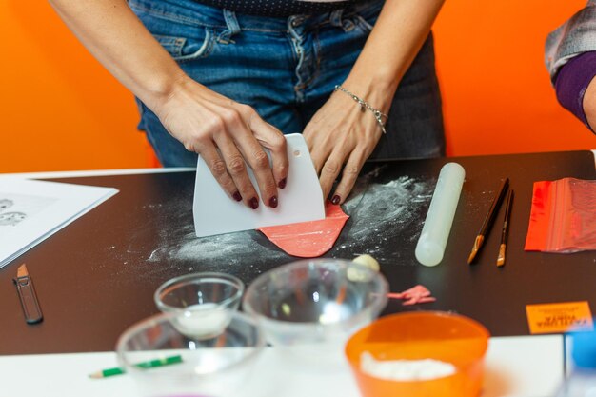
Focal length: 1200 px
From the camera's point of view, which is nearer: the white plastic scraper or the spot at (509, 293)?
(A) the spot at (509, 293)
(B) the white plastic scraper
(A)
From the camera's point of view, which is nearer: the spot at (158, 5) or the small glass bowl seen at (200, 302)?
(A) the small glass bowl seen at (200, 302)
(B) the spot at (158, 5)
(A)
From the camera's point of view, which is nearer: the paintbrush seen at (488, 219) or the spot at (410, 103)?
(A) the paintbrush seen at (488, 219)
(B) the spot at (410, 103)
(A)
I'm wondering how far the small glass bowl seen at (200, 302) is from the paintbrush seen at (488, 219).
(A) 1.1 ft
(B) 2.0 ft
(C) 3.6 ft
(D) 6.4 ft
(A)
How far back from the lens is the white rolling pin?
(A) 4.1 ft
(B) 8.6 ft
(A)
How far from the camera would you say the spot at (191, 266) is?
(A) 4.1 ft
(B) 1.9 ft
(A)
